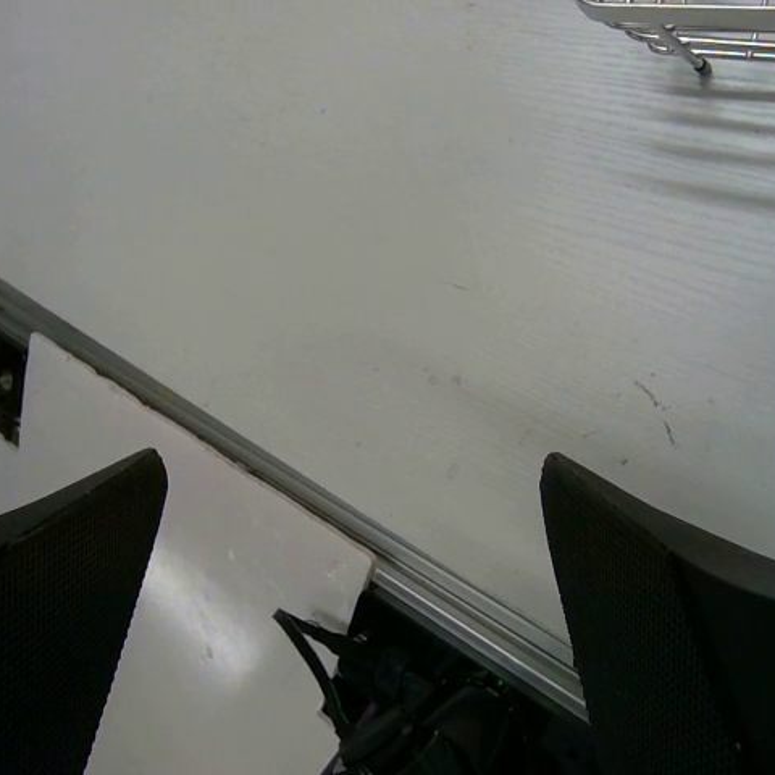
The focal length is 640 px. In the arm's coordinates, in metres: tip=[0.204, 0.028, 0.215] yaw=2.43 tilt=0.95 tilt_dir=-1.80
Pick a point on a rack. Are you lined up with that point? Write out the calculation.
Rack: at (746, 23)
Going straight down, the gripper lands at: (587, 402)
Offset right in the picture ≈ 0.070 m
Offset up in the picture ≈ 0.128 m
Picture right, in the arm's axes = (cos(yaw), sin(yaw)) = (cos(2.43), sin(2.43)) = (-0.757, 0.653)
Picture up, in the arm's axes = (-sin(yaw), cos(yaw)) = (-0.653, -0.757)
Move = offset right × picture right + offset up × picture up = 0.070 × (-0.757, 0.653) + 0.128 × (-0.653, -0.757) = (-0.137, -0.051) m
Target = tip + move = (0.204, 0.028) + (-0.137, -0.051) = (0.067, -0.023) m
Distance to move = √((-0.137)² + (-0.051)²) = 0.146 m
Lined up (within 0.02 m)? 0.146 ≥ 0.02, so no
